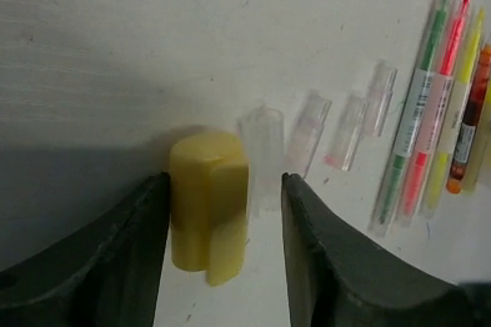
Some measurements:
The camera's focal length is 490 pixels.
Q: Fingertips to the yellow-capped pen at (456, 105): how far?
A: Close to 20.1 centimeters.
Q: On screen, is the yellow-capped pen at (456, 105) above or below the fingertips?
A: The yellow-capped pen at (456, 105) appears above the fingertips in the photo.
